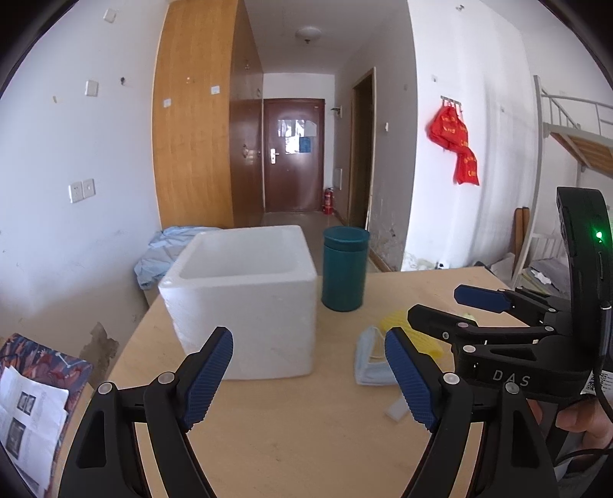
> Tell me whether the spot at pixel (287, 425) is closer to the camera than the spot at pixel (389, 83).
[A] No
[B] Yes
[B]
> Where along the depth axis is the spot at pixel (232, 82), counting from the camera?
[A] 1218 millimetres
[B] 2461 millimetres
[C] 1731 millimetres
[A]
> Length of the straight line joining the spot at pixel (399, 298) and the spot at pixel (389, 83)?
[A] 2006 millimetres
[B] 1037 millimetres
[A]
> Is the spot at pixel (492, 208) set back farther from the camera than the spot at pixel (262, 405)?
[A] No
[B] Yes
[B]
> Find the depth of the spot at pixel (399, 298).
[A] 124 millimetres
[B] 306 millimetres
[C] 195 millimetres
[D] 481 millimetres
[D]
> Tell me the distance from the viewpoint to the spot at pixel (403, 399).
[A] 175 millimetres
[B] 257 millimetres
[B]
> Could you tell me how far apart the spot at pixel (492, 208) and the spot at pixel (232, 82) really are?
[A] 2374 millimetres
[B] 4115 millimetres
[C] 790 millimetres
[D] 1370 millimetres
[A]
